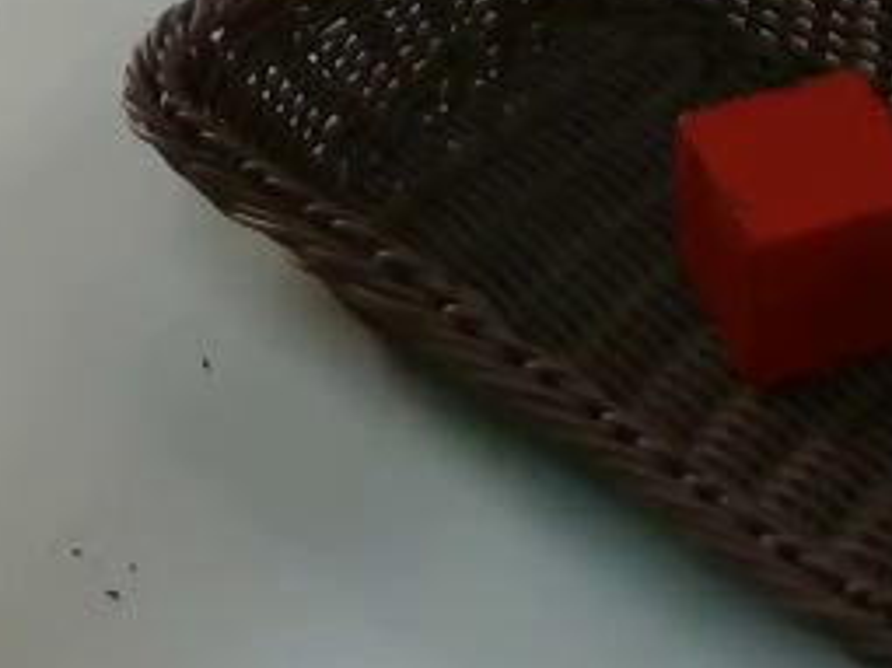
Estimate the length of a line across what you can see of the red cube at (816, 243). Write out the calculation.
Actual size ≈ 6.8 cm
Edges: (774, 92), (849, 362)
Apparent size = √((849 - 774)² + (362 - 92)²) = 280 px
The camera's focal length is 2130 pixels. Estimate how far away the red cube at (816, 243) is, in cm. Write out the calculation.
Distance from the camera = focal length × actual size / apparent size = 2130 × 6.8 / 280 = 51.7 cm
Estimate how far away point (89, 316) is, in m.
0.574
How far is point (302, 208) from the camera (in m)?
0.508
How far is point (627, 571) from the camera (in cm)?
50.5
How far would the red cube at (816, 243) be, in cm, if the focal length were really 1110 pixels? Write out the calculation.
Distance from the camera = focal length × actual size / apparent size = 1110 × 6.8 / 280 = 27.0 cm
